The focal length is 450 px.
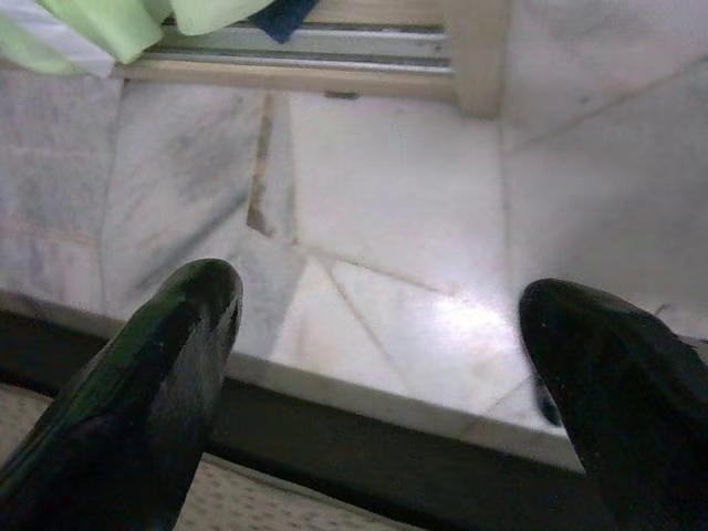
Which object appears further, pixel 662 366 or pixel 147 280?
pixel 147 280

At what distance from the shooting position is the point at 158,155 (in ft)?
2.594

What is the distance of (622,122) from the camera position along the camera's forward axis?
587 mm

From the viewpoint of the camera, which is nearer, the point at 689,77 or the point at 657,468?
the point at 657,468

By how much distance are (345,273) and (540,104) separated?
0.368 m

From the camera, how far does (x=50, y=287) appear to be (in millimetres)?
911

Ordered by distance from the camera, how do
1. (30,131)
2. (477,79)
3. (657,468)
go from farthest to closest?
(30,131), (477,79), (657,468)

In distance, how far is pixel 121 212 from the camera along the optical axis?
83.5cm

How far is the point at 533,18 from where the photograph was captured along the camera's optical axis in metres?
0.598

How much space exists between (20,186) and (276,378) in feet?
2.119

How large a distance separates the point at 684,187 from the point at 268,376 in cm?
67.9

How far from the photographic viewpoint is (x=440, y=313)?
68.0cm

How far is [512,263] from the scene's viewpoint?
641 mm

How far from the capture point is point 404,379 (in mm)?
711

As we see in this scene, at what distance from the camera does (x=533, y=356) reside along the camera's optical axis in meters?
0.097

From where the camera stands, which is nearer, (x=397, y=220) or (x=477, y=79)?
(x=477, y=79)

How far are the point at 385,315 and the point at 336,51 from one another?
382 millimetres

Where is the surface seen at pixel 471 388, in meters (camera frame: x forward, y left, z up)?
(0.679, -0.171, -0.187)

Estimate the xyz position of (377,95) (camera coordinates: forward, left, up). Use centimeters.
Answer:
(66.5, -2.9, 24.9)

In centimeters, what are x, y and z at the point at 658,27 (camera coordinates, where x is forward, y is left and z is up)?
(56.5, -37.7, 29.8)

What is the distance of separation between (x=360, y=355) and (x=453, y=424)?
177 mm

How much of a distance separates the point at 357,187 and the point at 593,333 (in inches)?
24.81

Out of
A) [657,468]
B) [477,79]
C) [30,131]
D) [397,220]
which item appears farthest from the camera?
[30,131]
